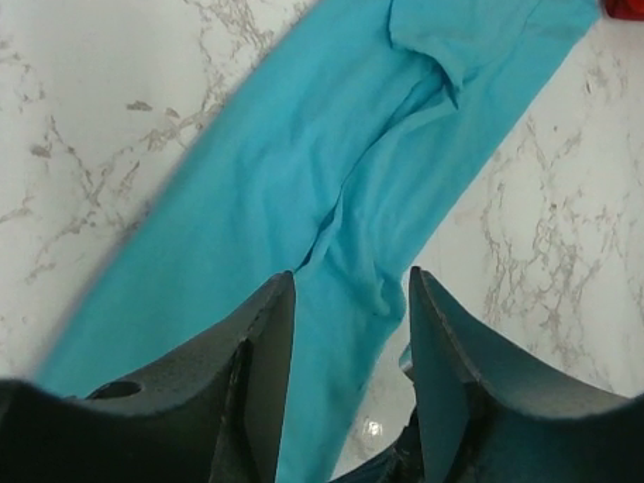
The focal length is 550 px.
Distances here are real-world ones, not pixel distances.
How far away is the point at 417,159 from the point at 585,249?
25.5 centimetres

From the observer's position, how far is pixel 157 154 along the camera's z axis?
35.0 cm

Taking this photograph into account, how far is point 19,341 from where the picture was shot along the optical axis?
0.31 metres

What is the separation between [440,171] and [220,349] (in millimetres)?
393

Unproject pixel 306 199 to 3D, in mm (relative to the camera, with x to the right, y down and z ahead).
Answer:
(-11, -31, 400)

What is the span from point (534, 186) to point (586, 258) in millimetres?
113

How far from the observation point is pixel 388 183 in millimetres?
435

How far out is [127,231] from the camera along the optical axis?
342 mm

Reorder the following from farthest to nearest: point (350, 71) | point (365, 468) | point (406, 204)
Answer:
point (406, 204) → point (350, 71) → point (365, 468)

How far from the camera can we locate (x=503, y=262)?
0.51 metres

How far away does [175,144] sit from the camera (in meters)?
0.35

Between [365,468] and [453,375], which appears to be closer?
[453,375]

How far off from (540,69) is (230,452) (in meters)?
0.54

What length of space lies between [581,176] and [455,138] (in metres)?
0.20

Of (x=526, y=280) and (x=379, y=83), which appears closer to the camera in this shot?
(x=379, y=83)

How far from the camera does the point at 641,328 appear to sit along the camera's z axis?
0.64 metres

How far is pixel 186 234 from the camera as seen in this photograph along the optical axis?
35.5 centimetres

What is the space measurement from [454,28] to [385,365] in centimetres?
28.7

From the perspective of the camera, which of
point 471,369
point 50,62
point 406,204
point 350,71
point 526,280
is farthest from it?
point 526,280

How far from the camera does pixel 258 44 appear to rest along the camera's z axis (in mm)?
384

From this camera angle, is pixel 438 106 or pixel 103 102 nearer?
pixel 103 102

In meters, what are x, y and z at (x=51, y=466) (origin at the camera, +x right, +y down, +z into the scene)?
(-0.019, 0.015, 0.040)

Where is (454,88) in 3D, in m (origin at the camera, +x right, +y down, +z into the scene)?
(0.112, -0.130, 0.454)
